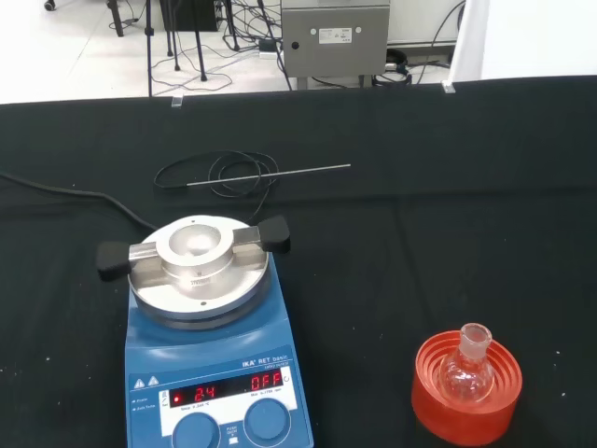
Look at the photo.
The maximum extent of the flask seen at (466, 369) is roughly 2.9in.
The depth of the stand seen at (463, 423) is 19.8in.
